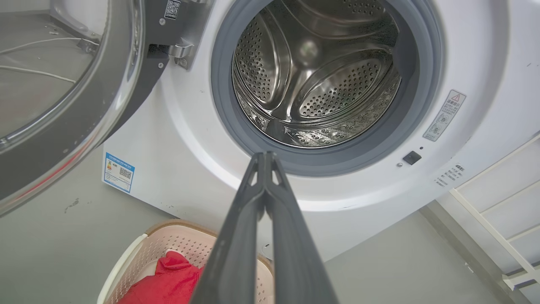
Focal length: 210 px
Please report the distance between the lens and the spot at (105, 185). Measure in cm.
53.6 centimetres
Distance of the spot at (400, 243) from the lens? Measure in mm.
1022 millimetres
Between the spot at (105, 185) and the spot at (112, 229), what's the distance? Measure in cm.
12.1 centimetres
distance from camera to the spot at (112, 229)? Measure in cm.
48.2 centimetres
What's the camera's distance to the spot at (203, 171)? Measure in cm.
43.1 centimetres
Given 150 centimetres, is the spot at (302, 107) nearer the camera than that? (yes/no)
Yes
